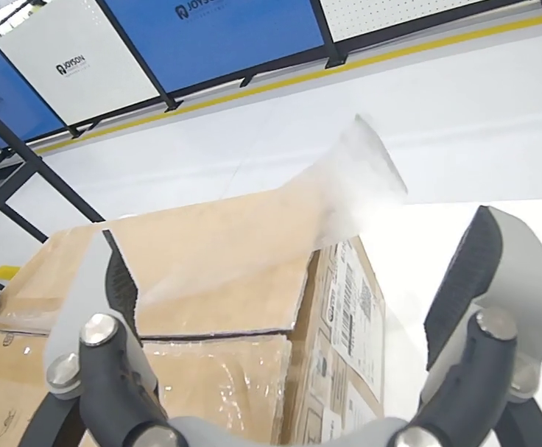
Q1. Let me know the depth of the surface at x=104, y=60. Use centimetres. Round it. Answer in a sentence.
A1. The z-distance from the camera to the surface at x=104, y=60 is 274 centimetres.

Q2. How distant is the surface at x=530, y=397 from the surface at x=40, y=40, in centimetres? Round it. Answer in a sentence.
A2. The estimated distance from the surface at x=530, y=397 to the surface at x=40, y=40 is 359 centimetres.

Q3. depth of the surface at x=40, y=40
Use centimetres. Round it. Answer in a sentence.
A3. Seen from the camera, the surface at x=40, y=40 lies at a depth of 276 centimetres.

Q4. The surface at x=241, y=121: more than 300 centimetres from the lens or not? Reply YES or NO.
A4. NO

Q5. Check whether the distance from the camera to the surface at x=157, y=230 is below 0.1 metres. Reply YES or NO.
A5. NO

